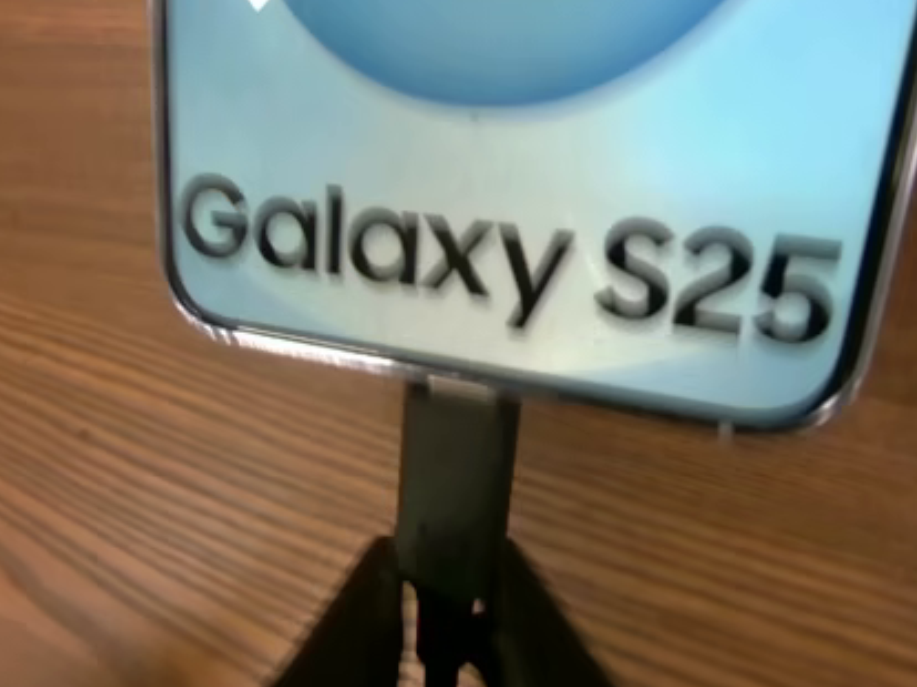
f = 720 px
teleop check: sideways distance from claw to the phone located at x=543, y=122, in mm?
right: 8 mm
